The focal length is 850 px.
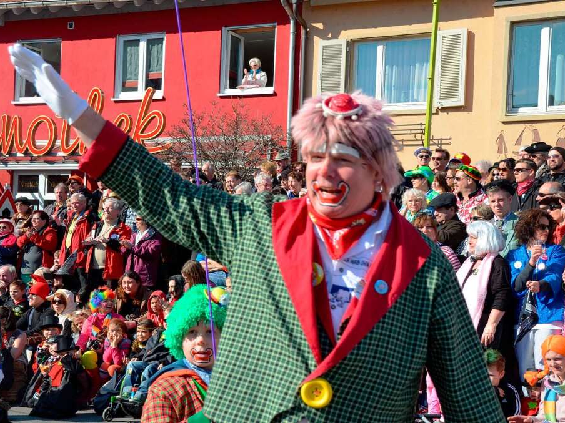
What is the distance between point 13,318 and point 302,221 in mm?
8355

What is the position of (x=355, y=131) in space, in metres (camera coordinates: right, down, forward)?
(0.24, -0.26, 2.72)

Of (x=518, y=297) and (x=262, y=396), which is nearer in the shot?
(x=262, y=396)

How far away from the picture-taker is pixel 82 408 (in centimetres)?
900

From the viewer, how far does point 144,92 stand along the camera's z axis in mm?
19114

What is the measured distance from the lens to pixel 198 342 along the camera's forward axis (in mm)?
4838

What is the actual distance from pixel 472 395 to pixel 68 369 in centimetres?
676

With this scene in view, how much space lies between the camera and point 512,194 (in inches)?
326

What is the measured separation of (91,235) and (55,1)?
32.1 feet

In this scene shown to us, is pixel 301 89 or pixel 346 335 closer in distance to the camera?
pixel 346 335

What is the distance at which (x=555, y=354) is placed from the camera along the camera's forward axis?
5963 millimetres

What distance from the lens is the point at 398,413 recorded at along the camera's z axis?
8.84 ft

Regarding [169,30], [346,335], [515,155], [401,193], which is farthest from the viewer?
[169,30]

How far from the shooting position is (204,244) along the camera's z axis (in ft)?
9.49

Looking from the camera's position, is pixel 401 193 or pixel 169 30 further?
pixel 169 30

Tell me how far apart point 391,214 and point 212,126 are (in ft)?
48.4

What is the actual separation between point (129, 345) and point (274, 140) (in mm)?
8281

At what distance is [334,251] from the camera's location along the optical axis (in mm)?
2768

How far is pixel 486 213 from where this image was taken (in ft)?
26.4

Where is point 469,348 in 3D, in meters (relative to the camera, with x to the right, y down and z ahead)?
(0.61, 0.45, 2.77)

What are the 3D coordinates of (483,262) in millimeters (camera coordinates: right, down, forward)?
(1656, 425, 6963)

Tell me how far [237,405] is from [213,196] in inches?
27.6

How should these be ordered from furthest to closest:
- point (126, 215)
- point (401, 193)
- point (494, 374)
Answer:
point (126, 215)
point (401, 193)
point (494, 374)
